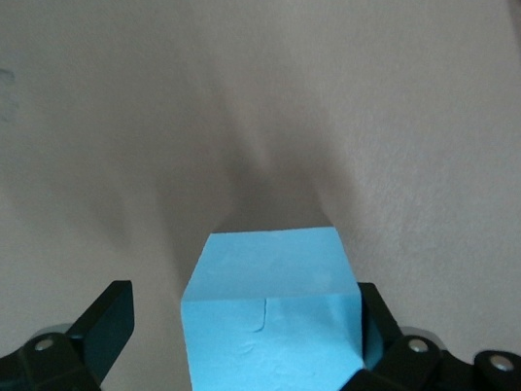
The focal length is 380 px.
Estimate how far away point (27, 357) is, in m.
0.10
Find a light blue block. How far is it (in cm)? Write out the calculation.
Pixel: (271, 299)
Opposite edges: (182, 313), (359, 308)
Apparent size = √((359 − 182)² + (313 − 308)²) = 177 px
Real size ≈ 5.9 cm
Depth = focal length × real size ÷ apparent size = 380 × 5.9 ÷ 177 = 12.7 cm
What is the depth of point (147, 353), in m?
0.20
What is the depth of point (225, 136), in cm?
17.0
